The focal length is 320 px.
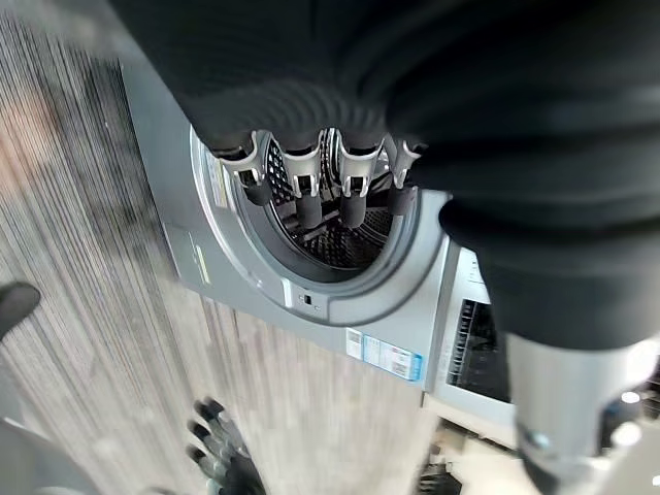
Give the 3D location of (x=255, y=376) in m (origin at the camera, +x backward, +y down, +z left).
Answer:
(-1.276, 0.435, 0.328)

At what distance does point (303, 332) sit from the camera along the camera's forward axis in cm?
66.4

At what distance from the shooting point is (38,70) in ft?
1.703

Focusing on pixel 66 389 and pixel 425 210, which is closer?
pixel 425 210

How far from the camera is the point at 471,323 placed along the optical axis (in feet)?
1.443

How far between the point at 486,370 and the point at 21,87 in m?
0.848

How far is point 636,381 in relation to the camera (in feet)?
0.231

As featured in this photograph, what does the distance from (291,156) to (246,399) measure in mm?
1328

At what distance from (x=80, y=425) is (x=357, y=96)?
3.346ft

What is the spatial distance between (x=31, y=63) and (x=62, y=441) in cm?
78.3

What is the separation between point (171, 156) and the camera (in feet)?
2.043

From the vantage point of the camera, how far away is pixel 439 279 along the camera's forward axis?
1.446ft

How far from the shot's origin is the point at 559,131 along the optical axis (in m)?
0.047

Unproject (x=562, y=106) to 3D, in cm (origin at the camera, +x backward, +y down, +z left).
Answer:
(-4.5, -2.3, -3.2)

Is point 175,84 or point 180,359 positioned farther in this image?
point 180,359

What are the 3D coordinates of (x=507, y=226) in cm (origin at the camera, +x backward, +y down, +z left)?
(-6.4, -0.8, -3.4)

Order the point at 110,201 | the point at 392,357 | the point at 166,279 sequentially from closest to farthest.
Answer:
the point at 392,357 → the point at 110,201 → the point at 166,279

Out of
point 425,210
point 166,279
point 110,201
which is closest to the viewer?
point 425,210

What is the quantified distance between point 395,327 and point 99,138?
66.1 cm

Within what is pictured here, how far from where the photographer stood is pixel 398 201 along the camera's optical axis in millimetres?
198

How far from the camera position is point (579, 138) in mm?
47

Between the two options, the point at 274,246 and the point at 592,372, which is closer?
the point at 592,372
